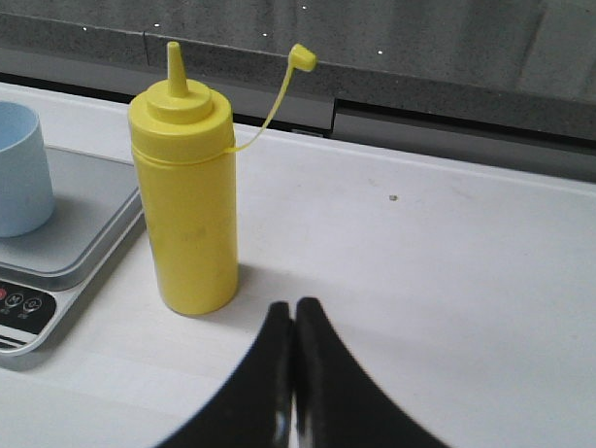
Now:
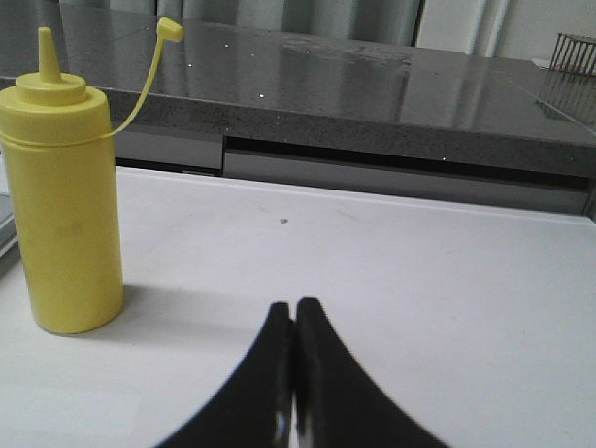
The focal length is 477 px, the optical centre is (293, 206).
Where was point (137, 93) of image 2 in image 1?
[251, 52]
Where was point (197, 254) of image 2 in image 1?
[305, 232]
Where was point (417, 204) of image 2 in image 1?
[546, 183]
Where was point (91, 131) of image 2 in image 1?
[217, 148]
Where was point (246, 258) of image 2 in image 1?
[353, 240]
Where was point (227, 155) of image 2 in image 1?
[338, 115]
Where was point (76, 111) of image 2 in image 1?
[203, 130]
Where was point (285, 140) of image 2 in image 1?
[403, 106]
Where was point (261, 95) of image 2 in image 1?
[379, 52]
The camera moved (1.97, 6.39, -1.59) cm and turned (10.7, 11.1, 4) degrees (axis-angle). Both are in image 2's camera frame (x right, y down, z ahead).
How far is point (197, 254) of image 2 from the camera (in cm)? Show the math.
Same point in image 1: (305, 232)
Lens distortion: small
With the camera's turn undone = (305, 232) rotated by (-10.7, -11.1, -4) degrees = (216, 327)
Disparity in y = 327 − 254 = 73 px
Pixels from centre = 327 − 206 = 121 px
Depth = (focal length × move down − pixels from centre × move ahead) / disparity = (477 × 6.39 − 121 × (-1.59)) / 73 = (3048.03 − (-192.39)) / 73 = 3240.42 / 73 = 44.4 cm
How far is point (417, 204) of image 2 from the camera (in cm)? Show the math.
Same point in image 1: (546, 183)
Lens distortion: small
With the camera's turn undone = (546, 183) rotated by (-10.7, -11.1, -4) degrees = (439, 258)
Disparity in y = 258 − 204 = 54 px
Pixels from centre = 258 − 206 = 52 px
Depth = (focal length × move down − pixels from centre × move ahead) / disparity = (477 × 6.39 − 52 × (-1.59)) / 54 = (3048.03 − (-82.68)) / 54 = 3130.71 / 54 = 58.0 cm
